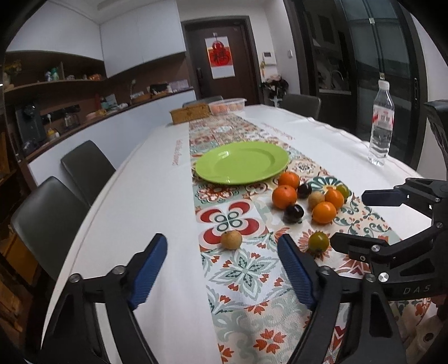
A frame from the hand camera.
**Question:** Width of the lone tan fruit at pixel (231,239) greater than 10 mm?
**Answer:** Yes

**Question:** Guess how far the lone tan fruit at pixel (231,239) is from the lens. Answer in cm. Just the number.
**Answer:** 20.6

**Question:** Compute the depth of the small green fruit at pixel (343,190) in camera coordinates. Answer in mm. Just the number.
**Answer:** 234

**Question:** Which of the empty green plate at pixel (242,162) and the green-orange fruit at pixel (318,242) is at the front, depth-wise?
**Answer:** green-orange fruit

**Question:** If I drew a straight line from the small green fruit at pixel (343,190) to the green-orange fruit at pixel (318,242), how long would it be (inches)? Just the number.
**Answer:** 4.8

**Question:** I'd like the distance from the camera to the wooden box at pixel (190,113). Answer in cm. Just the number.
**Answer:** 103.9

